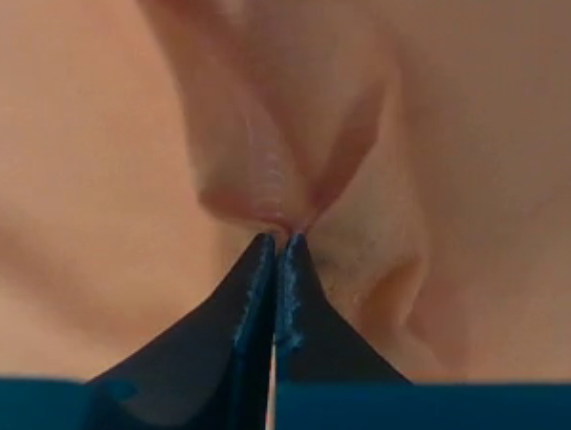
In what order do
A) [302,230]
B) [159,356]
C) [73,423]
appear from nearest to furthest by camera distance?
[73,423] → [159,356] → [302,230]

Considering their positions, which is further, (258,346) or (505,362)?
(505,362)

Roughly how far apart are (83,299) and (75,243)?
1.4 centimetres

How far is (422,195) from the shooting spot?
159mm

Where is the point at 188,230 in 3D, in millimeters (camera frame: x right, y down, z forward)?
(-22, 3, 170)

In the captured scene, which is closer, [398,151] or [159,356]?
[159,356]

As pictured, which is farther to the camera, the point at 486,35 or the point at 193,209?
the point at 193,209

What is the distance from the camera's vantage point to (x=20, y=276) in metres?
0.183

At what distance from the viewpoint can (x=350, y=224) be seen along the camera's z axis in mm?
163

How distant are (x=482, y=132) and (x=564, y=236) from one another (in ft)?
0.094

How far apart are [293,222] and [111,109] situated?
46mm

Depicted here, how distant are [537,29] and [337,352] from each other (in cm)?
8.3

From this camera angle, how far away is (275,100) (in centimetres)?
15.5

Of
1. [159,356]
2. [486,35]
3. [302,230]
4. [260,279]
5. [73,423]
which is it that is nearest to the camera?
[73,423]

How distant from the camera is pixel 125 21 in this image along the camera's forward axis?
0.152 meters

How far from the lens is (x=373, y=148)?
156 millimetres

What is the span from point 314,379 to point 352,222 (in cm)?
8.4

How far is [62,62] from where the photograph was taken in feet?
0.518

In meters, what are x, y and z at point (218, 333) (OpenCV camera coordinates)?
(-0.008, 0.015, 0.095)

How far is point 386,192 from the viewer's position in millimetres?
159

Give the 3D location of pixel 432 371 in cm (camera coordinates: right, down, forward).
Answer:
(3.4, 3.6, 17.5)

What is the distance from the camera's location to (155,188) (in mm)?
167

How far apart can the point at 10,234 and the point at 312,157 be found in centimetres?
7.5
